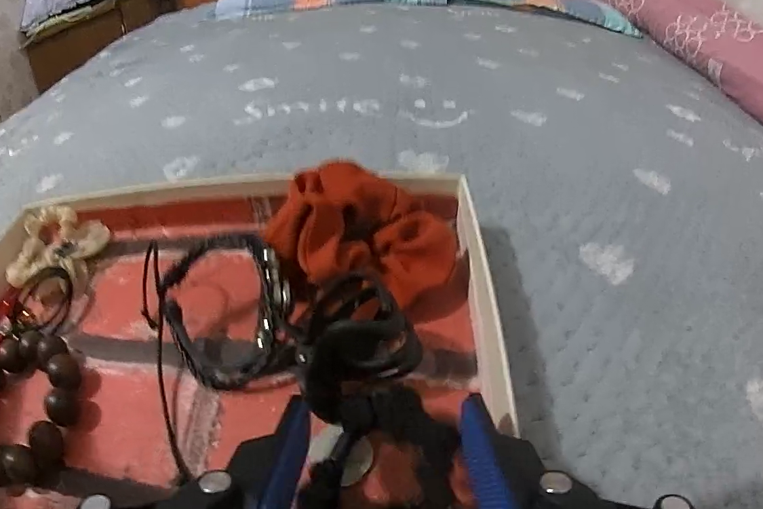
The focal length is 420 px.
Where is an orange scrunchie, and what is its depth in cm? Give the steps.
Position in the image: (342, 220)
Endpoints: (286, 200), (442, 285)
Size in the image = sqrt((442 - 286)^2 + (285 - 200)^2) = 178 px
True size: about 8.1 cm
Distance = focal length * true size / size in the image = 420 * 8.1 / 178 = 19.1 cm
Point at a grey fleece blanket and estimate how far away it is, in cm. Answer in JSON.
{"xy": [711, 336], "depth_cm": 18.7}
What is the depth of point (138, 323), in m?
0.198
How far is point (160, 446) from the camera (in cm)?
15.2
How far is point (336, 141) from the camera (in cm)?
33.6
